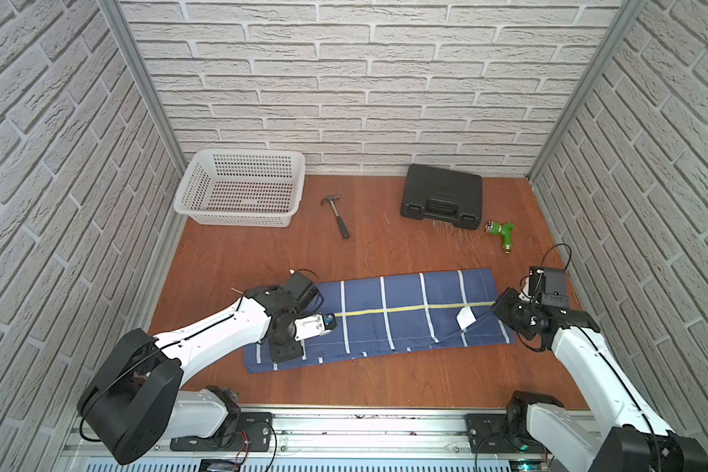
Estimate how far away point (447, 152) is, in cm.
120.2
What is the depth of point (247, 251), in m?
1.042
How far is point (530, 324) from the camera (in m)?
0.627
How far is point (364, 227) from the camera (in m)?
1.098
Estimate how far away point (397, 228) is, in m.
1.096
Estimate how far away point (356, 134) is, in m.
1.150
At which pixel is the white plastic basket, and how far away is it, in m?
(222, 186), 1.190 m
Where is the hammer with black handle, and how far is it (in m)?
(332, 199), 1.150 m
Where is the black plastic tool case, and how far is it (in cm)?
(455, 196), 110.1 cm
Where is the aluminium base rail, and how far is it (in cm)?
(386, 440), 75.2 cm
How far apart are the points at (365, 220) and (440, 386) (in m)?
0.498
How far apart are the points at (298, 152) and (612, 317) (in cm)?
96.7
